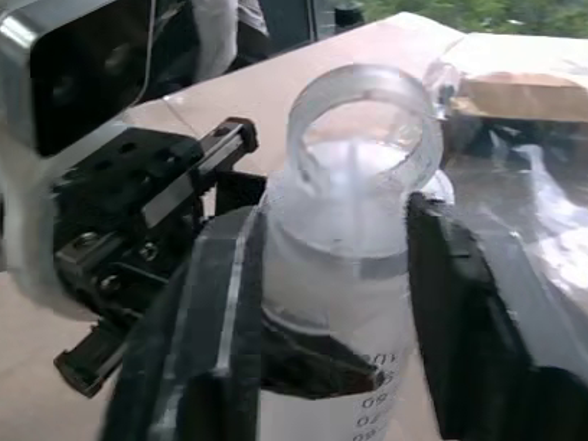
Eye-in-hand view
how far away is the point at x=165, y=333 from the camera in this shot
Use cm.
approx. 6.8 cm
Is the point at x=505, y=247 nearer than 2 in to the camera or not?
no
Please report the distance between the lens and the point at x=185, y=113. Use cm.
approx. 62.2 cm
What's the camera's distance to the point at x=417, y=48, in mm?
approx. 647 mm
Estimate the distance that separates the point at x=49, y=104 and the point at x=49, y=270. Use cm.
approx. 5.2 cm
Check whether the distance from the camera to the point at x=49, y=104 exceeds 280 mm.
no
